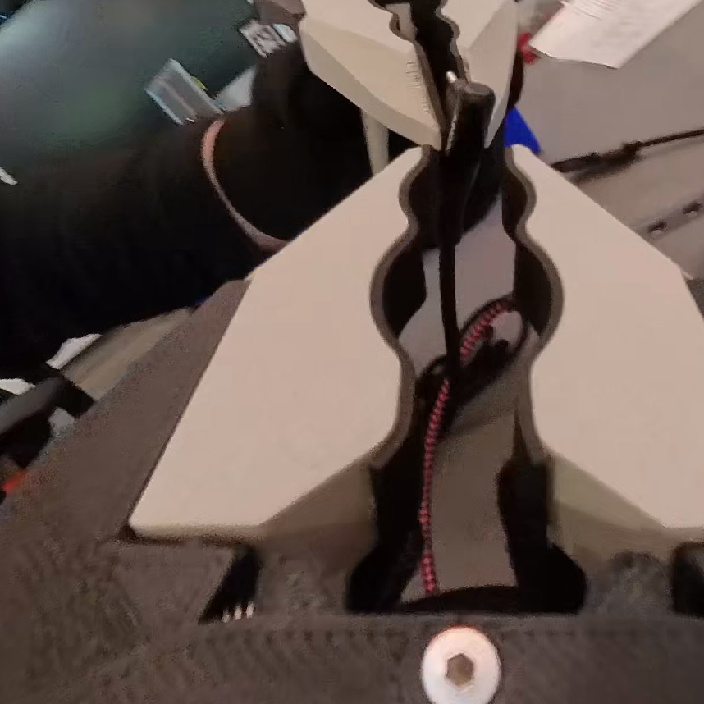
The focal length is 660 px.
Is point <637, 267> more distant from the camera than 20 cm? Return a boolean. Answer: false
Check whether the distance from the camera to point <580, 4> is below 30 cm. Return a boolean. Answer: false
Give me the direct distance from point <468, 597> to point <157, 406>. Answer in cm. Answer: around 17.8 cm
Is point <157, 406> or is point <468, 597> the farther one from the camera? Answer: point <468, 597>
